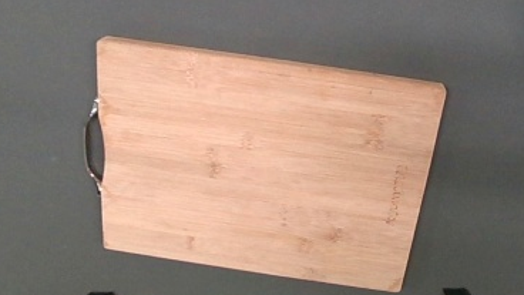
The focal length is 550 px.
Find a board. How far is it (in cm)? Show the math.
Position in the image: (262, 168)
Edges: (103, 142), (424, 189)
Apparent size = √((424 − 103)² + (189 − 142)²) = 324 px
True size ≈ 32.8 cm
Depth = focal length × true size / apparent size = 550 × 32.8 / 324 = 55.7 cm
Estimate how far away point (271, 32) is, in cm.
51.5
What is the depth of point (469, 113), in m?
0.533
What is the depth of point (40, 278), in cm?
64.2
